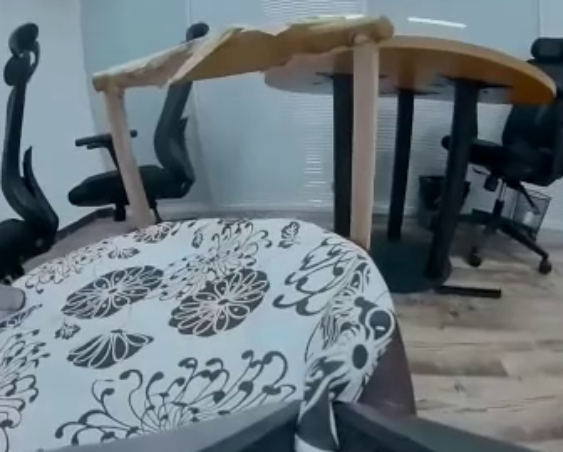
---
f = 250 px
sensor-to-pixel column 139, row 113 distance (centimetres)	188.3
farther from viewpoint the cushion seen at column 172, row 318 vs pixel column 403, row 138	pixel column 403, row 138
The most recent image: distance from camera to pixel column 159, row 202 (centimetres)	213.4
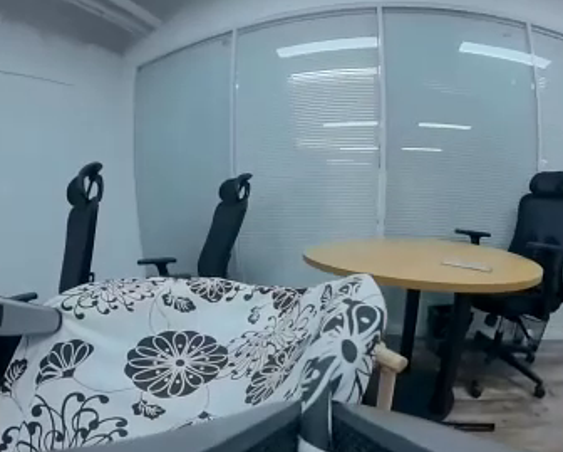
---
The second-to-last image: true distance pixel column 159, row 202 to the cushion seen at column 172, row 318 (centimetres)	218.8
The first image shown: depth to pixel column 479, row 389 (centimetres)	41.6
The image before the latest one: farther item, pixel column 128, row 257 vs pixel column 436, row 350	pixel column 436, row 350
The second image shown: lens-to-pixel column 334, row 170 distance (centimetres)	168.8
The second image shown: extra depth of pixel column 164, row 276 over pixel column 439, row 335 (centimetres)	32.2
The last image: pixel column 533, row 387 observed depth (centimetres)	75.5
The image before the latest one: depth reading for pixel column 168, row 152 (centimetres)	113.4
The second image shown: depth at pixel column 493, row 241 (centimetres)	129.5
